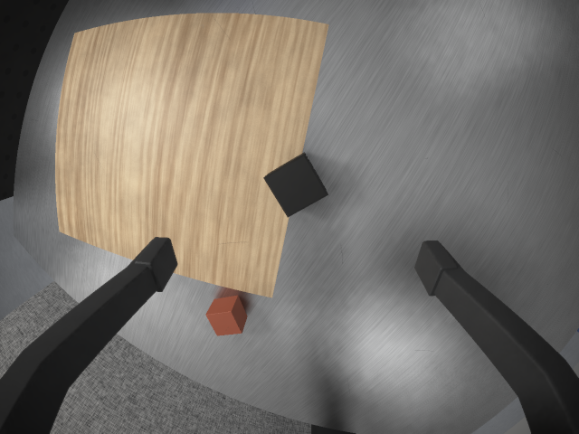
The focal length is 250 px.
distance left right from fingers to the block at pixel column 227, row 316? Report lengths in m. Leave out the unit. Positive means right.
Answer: -0.061
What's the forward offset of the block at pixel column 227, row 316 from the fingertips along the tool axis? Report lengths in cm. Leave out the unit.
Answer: 6.2
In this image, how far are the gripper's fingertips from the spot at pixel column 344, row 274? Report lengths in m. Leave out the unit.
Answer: 0.138
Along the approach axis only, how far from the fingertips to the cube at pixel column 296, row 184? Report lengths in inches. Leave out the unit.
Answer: 3.1
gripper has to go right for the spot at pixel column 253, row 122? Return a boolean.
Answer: False
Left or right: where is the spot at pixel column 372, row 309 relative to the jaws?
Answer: right
